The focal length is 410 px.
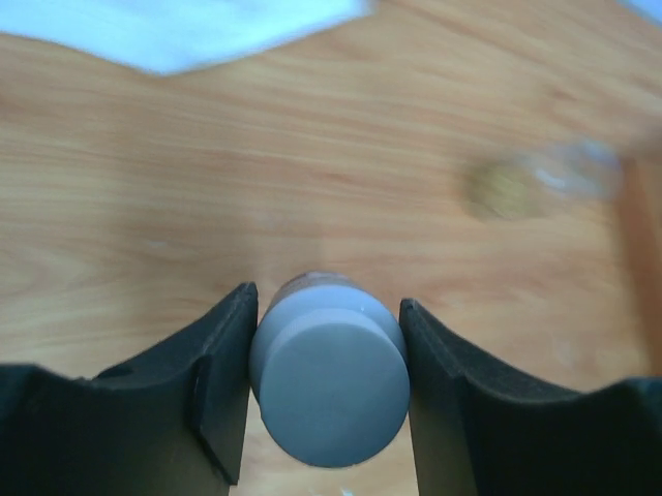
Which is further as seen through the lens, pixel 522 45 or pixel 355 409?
pixel 522 45

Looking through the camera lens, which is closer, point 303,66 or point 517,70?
point 303,66

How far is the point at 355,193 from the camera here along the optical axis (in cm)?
27.7

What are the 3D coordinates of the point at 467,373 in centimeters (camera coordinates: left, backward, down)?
(-2.5, -7.6, 2.3)

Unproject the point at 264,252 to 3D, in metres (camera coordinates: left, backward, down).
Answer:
(0.044, -0.244, 0.001)

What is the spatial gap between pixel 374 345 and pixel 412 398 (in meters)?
0.021

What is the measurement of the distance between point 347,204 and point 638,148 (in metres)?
0.411

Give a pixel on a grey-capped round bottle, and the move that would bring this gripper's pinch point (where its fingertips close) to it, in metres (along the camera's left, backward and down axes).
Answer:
(329, 388), offset (0.001, 0.050, 0.015)

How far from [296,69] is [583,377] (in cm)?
39.4

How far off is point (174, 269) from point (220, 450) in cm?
15.7

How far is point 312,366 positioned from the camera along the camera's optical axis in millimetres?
98

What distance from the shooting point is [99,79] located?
0.669ft

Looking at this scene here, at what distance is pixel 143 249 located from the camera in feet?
0.691

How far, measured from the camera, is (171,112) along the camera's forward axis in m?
0.220

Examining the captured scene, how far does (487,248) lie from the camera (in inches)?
13.38

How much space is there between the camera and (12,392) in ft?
0.110

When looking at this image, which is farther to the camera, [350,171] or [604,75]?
[604,75]

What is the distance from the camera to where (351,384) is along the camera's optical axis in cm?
10.0
